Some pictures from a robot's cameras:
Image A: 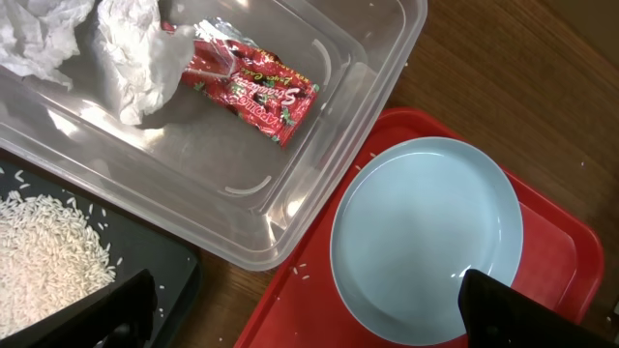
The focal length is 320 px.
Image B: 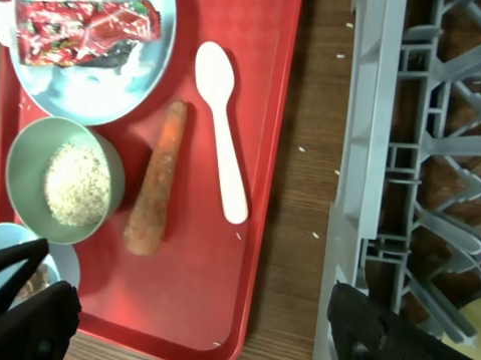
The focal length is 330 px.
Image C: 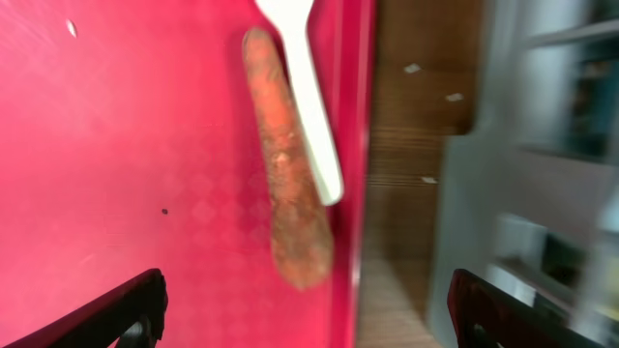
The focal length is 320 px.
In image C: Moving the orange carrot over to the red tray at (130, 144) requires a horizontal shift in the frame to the left.
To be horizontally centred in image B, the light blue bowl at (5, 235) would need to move right.
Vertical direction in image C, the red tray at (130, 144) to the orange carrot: down.
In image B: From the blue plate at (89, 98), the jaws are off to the right as seen in the photo.
